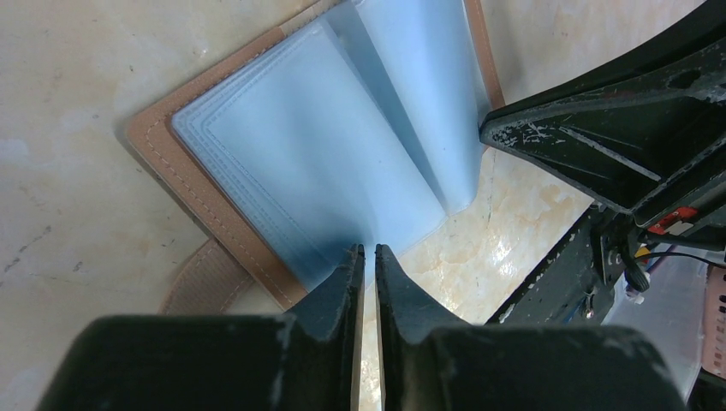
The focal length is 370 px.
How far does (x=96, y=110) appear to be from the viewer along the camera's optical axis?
98 millimetres

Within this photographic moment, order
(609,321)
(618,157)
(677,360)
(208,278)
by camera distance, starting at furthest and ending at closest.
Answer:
(677,360), (609,321), (618,157), (208,278)

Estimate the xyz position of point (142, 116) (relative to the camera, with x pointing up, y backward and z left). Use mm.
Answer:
(25, -104, 64)

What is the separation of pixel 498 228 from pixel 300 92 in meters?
0.153

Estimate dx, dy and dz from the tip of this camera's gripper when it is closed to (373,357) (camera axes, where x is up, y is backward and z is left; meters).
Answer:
(-0.053, -0.026, -0.002)

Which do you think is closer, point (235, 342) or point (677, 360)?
point (235, 342)

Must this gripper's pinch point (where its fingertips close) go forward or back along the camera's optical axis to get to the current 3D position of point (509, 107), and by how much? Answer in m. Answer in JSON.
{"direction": "forward", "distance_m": 0.031}

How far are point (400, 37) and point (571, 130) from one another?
0.293ft

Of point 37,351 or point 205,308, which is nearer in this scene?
point 37,351

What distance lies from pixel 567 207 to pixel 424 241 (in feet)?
0.511

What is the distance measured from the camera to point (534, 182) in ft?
0.802

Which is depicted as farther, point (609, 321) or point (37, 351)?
point (609, 321)

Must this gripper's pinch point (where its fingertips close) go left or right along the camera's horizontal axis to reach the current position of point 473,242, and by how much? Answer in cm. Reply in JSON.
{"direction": "right", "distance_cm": 6.0}

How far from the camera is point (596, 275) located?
0.321 m

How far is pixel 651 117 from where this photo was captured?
0.154 m

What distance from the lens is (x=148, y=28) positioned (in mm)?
103

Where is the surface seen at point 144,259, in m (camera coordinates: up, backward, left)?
(-0.016, -0.110, 0.067)

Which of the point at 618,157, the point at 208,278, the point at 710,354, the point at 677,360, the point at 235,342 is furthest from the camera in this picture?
the point at 710,354

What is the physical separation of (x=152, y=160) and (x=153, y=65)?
0.027 m

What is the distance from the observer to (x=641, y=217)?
17.1 cm

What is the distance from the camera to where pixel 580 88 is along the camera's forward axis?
0.162 metres

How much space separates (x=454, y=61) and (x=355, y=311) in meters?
0.124

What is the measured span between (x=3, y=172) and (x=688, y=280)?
73.8 cm

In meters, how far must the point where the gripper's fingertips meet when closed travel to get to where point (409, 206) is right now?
0.029

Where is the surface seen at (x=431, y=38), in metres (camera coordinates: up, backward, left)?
(0.070, -0.154, -0.026)

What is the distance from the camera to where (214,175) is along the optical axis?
116 mm

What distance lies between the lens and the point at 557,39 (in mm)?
239
